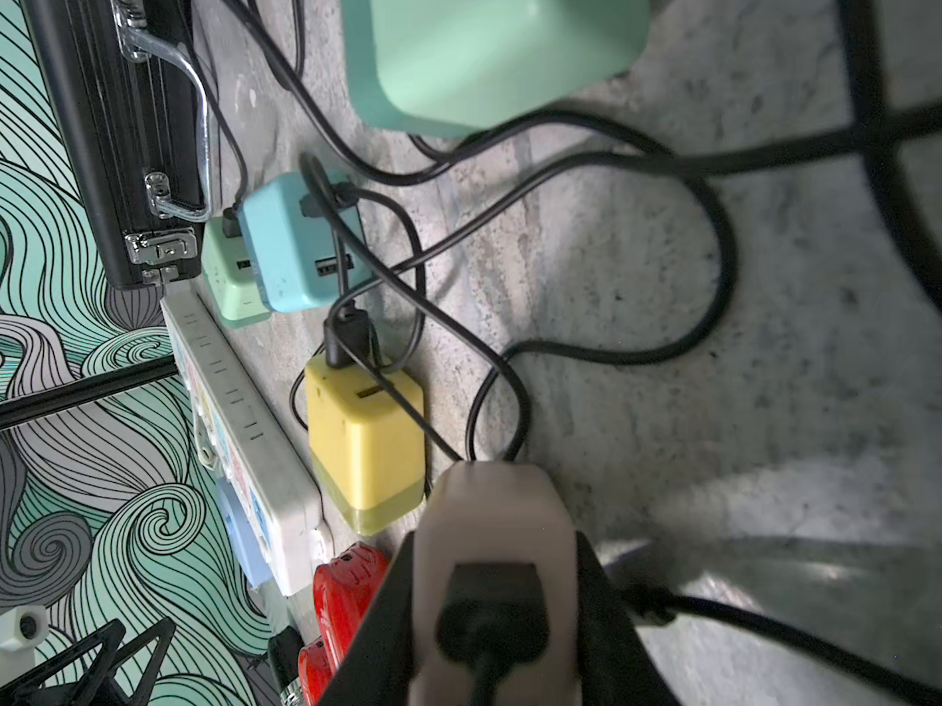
how far is the pale pink charger at (488, 517) off the gripper line vertically in the hand cam

up 2.5 cm

